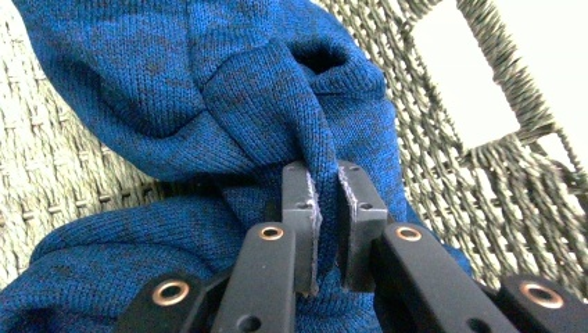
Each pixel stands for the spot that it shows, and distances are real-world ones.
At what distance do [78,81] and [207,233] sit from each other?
69 millimetres

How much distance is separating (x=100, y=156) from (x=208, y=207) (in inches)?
3.47

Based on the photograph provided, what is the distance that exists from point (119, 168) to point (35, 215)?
0.043 m

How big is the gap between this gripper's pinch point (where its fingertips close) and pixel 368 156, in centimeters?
2.2

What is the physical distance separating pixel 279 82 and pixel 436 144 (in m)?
0.133

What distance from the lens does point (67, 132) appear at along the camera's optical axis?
0.162 meters

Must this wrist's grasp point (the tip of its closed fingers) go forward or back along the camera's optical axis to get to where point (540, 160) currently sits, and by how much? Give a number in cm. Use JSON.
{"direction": "forward", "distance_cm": 2.9}

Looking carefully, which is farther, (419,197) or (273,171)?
(419,197)

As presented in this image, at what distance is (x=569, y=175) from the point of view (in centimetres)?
13.4

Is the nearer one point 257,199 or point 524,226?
point 257,199

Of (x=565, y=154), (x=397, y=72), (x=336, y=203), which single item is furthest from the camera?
(x=397, y=72)

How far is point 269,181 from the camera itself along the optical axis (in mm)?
111

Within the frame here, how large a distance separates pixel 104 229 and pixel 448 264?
4.01 inches

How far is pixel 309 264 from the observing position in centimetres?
8.2

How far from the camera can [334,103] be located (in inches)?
4.50

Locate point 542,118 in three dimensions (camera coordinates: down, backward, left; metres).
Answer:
(-0.022, -0.137, -0.114)

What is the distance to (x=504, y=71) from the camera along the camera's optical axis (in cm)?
14.5

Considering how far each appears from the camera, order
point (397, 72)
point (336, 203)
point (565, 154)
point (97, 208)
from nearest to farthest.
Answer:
point (336, 203), point (565, 154), point (97, 208), point (397, 72)

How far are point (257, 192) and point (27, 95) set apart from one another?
14.6 cm

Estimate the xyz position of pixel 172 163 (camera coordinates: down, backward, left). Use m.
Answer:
(-0.001, -0.107, 0.043)

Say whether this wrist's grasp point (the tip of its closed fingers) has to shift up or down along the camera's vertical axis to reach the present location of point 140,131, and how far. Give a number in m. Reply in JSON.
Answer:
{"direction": "up", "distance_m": 0.020}

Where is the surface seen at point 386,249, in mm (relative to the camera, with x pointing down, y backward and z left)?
(19, -70, -21)

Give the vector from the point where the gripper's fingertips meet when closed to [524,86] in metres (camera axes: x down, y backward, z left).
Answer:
(-0.045, -0.026, -0.098)

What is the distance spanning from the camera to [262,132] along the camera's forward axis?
105 mm

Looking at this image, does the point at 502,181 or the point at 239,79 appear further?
the point at 502,181

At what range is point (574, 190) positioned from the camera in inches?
5.27

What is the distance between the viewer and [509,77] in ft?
0.471
